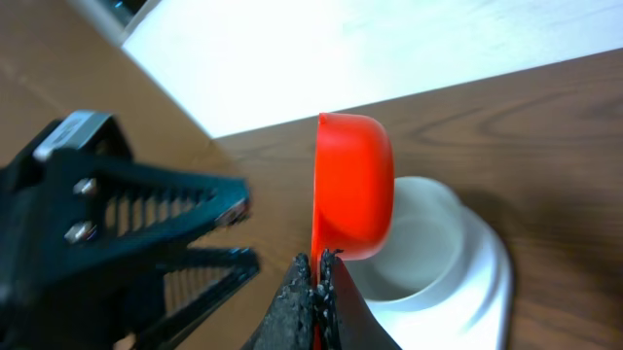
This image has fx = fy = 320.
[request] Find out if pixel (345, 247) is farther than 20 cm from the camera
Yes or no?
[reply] no
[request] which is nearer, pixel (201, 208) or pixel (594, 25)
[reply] pixel (201, 208)
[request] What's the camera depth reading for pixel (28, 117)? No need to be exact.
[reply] about 71 cm
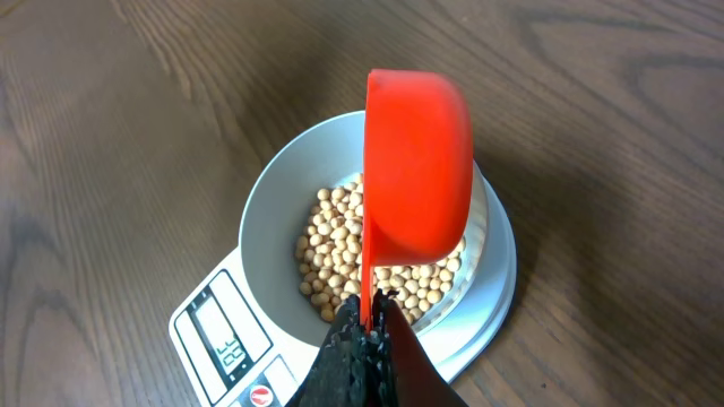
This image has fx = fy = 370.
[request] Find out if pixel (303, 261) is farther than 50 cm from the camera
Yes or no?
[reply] no
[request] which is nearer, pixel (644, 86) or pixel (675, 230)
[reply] pixel (675, 230)
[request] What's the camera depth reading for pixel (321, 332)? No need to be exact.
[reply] about 17 cm
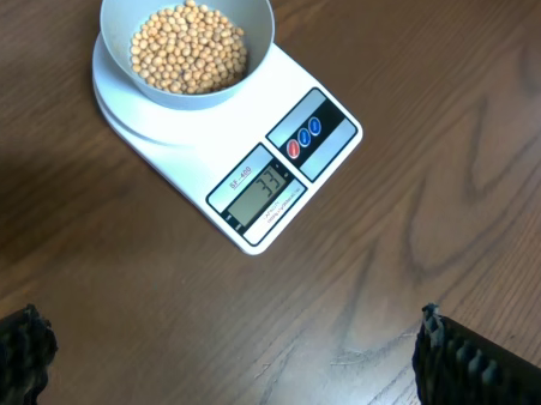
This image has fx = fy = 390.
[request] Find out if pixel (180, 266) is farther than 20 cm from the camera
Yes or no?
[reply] yes
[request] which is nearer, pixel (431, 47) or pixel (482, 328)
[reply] pixel (482, 328)
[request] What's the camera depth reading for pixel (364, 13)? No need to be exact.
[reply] about 40 cm
